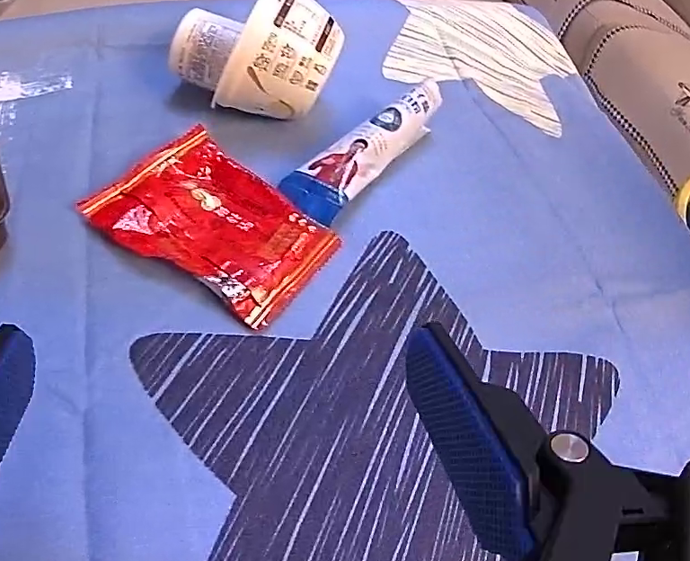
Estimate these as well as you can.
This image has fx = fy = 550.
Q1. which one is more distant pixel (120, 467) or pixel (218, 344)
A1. pixel (218, 344)

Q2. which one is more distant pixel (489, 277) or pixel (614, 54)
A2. pixel (614, 54)

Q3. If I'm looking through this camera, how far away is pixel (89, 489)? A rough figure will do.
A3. approximately 177 millimeters

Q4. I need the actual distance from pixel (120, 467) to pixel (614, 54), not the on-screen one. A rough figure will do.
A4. approximately 1479 millimeters

